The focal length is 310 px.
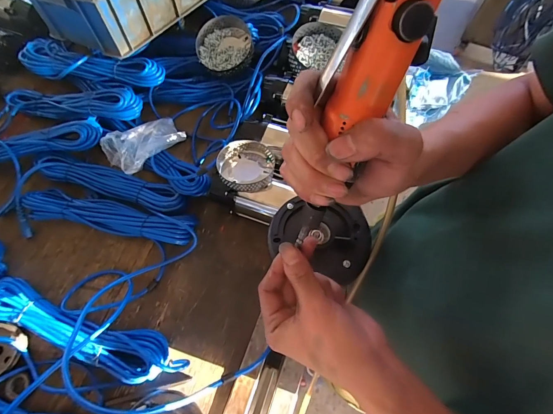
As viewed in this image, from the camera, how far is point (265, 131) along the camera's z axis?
0.639 m

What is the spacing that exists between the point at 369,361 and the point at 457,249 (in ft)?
0.478

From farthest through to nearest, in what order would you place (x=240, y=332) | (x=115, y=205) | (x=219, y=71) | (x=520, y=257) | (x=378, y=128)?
(x=219, y=71) → (x=115, y=205) → (x=240, y=332) → (x=520, y=257) → (x=378, y=128)

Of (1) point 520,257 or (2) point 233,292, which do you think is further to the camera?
(2) point 233,292

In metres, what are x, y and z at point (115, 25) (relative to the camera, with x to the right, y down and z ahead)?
(-0.339, -0.384, 0.623)

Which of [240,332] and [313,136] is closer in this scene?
[313,136]

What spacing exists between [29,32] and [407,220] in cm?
105.1

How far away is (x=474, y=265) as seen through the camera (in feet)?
0.948

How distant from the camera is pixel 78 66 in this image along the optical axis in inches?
27.87

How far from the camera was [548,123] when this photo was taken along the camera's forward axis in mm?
256

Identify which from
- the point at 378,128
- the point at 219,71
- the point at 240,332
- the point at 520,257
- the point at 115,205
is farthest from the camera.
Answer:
the point at 219,71

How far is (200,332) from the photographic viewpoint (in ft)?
1.851

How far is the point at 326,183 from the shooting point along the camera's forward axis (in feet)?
0.689

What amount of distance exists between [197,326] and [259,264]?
0.158m

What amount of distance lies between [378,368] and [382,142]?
7.06 inches

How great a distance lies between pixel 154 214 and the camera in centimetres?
61.5

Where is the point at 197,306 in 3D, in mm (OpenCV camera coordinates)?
(-149, 187, 583)

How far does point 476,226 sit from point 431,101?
3.976 ft

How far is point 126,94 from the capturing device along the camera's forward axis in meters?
0.651

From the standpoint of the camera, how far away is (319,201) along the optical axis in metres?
0.223

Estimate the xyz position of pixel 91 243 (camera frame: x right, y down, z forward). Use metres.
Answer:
(-0.384, 0.077, 0.630)

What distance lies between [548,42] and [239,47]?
609 millimetres
